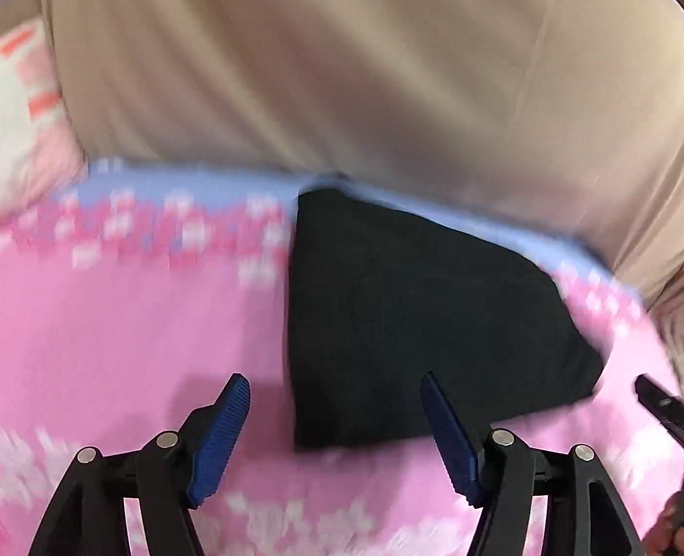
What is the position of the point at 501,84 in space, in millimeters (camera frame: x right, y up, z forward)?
(166, 205, 237)

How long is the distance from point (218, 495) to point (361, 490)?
0.086m

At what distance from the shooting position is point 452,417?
0.081m

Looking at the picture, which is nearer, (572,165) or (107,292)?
(107,292)

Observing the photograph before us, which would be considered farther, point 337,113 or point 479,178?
point 479,178

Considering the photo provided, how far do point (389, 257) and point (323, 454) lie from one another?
161 millimetres

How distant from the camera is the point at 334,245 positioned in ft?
0.818

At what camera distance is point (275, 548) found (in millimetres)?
113

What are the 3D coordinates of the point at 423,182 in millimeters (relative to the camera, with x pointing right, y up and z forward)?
(110, 130, 384)

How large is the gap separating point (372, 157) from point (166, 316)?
296 mm

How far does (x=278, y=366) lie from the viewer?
205 mm

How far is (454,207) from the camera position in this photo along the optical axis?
425 millimetres

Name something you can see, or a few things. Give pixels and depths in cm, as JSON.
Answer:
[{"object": "beige draped cloth", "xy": [335, 71], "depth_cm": 26.0}, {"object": "pink blossom-print bedspread", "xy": [106, 326], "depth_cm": 18.7}, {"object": "pants", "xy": [413, 315], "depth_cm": 22.0}]

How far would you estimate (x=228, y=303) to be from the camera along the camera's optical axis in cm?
23.6

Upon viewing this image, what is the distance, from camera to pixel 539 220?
430mm

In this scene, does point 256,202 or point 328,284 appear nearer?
point 328,284

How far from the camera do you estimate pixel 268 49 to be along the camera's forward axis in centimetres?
24.7

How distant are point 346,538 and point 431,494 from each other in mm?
64
